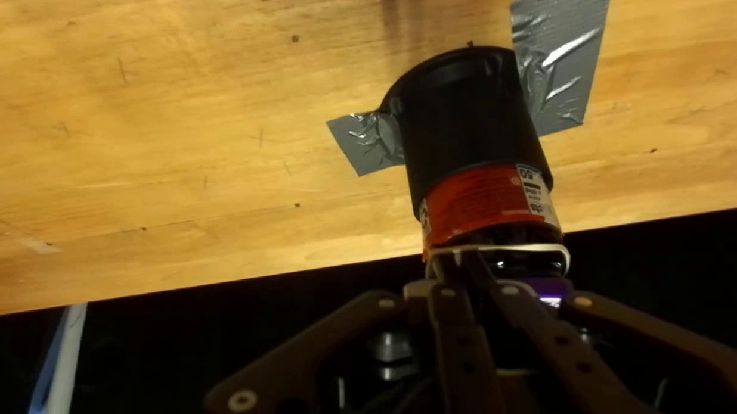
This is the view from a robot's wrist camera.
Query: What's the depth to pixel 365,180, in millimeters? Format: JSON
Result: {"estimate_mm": 351}
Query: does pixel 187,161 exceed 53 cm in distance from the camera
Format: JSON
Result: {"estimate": false}
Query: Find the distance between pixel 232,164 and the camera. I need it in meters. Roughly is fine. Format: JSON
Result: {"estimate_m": 0.31}
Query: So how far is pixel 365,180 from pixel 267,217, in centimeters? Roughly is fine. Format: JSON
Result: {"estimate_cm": 10}
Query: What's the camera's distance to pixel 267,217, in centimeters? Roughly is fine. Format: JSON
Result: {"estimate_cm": 39}
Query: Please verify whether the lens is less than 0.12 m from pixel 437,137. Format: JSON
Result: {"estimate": false}
